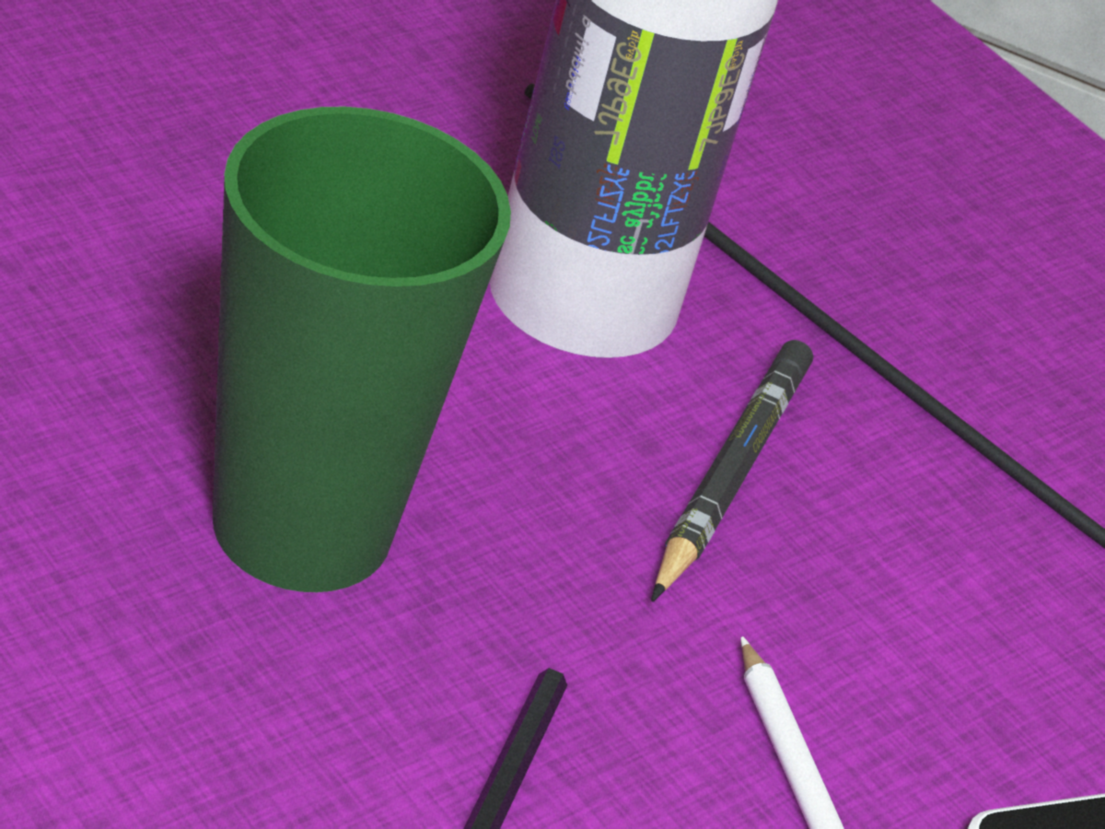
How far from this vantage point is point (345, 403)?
0.599m

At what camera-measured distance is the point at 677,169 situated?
2.309ft

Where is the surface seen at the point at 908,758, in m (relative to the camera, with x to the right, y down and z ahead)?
(0.093, 0.090, 0.652)

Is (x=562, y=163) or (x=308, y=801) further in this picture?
(x=562, y=163)

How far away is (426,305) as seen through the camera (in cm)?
58.0

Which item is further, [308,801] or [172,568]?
[172,568]

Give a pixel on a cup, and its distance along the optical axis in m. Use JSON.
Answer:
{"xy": [337, 340], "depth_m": 0.583}

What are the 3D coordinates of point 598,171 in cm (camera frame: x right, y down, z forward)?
(1.3, -6.9, 70.4)

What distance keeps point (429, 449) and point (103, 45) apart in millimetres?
205

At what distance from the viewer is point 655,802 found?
62.3cm

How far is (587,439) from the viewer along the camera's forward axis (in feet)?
2.359

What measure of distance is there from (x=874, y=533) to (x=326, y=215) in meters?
0.191

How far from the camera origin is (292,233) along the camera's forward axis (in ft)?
2.076

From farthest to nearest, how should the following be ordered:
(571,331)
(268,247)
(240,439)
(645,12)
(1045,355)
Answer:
(1045,355)
(571,331)
(645,12)
(240,439)
(268,247)

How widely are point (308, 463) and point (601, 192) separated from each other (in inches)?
5.55

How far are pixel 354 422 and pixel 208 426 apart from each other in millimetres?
98

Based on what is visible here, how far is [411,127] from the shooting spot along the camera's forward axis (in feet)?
2.031

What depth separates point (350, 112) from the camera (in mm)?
617
